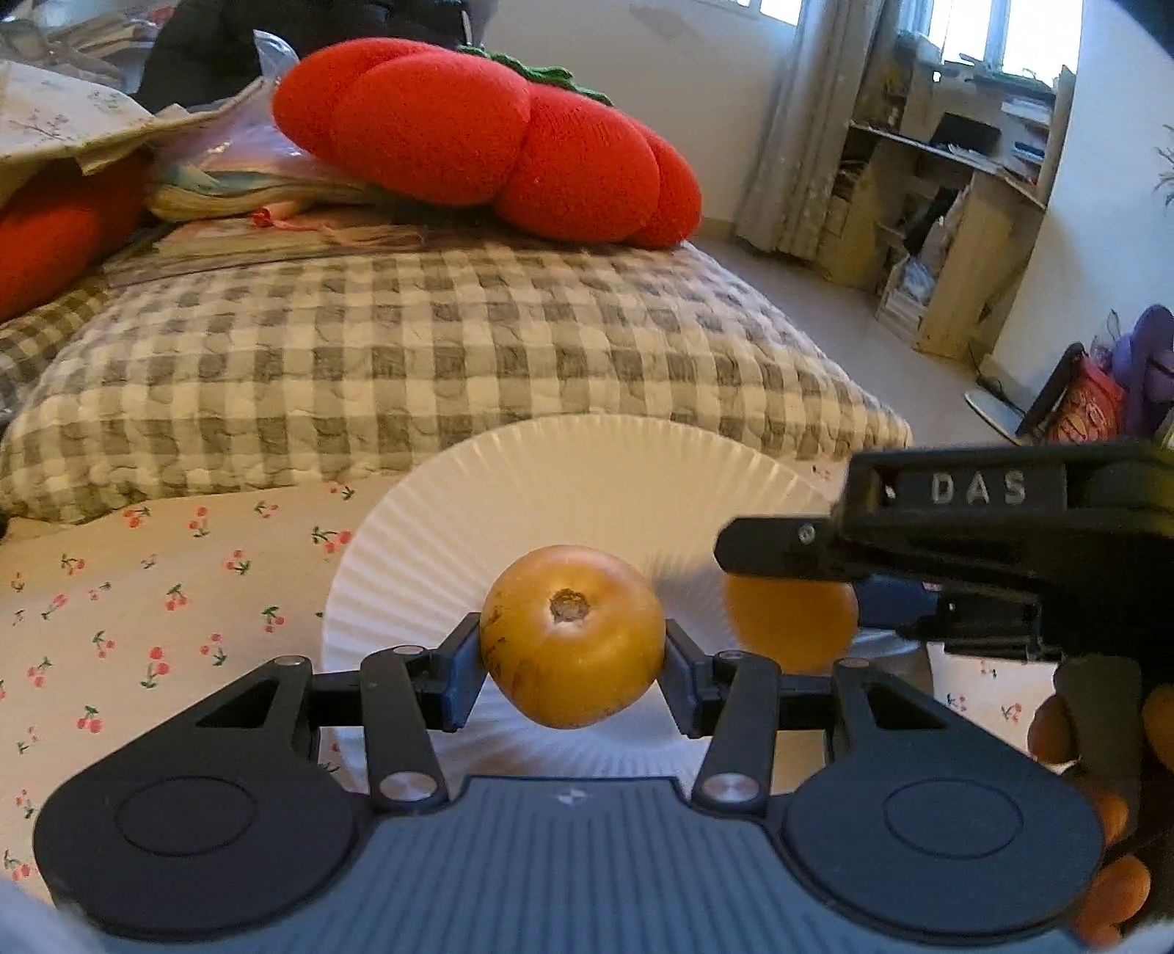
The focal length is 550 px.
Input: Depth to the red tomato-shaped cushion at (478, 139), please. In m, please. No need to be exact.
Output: 0.28 m
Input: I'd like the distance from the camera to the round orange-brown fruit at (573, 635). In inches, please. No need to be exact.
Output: 5 in
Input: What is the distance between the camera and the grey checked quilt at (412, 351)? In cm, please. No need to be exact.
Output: 25 cm
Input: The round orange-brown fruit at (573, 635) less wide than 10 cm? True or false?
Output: true
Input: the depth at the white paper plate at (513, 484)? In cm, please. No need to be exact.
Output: 22 cm
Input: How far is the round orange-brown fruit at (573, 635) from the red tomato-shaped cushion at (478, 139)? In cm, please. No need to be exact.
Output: 30 cm
